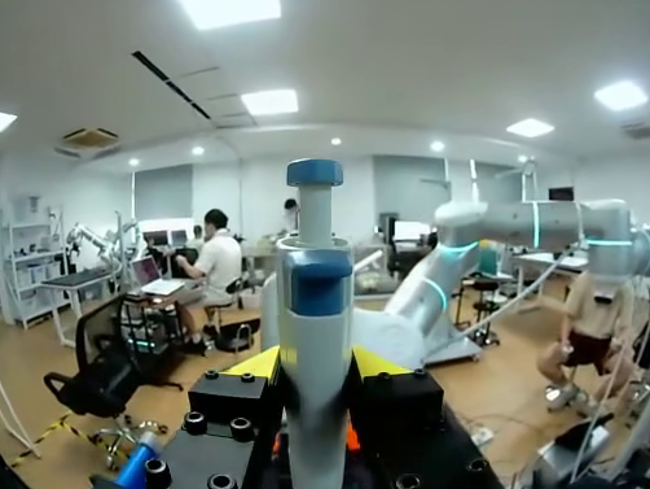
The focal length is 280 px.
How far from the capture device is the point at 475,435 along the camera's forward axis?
114.7cm

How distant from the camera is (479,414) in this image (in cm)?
136.8

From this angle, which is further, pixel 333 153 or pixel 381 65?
pixel 333 153

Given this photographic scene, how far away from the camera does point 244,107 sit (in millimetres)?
2915

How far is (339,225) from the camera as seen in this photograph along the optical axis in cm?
539.6

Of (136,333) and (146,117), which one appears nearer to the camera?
(136,333)

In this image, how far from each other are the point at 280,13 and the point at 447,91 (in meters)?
2.057

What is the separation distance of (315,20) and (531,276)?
5.040 m

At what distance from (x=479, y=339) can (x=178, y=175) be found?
5948 millimetres

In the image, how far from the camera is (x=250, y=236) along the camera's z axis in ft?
17.173

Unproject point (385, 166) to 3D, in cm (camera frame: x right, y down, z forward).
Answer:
(124.1, -158.6, 539.2)

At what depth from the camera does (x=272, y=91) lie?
2.591 m

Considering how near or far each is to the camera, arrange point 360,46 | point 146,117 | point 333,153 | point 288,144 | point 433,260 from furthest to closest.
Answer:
point 333,153, point 288,144, point 146,117, point 360,46, point 433,260

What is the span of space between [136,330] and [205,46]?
8.403ft

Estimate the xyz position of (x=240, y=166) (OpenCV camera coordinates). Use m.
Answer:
(-1.683, -1.558, 5.164)

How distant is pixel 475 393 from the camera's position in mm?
1607

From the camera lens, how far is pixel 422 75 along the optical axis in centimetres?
222.5

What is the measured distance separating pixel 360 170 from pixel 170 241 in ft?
13.616

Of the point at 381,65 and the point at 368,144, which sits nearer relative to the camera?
the point at 381,65

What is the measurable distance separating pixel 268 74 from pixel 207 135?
1.740 meters

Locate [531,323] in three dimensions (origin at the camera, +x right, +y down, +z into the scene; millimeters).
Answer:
(2606, 982, 2634)

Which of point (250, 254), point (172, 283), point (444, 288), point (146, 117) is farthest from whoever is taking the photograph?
point (250, 254)

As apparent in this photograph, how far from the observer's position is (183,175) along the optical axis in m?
5.112
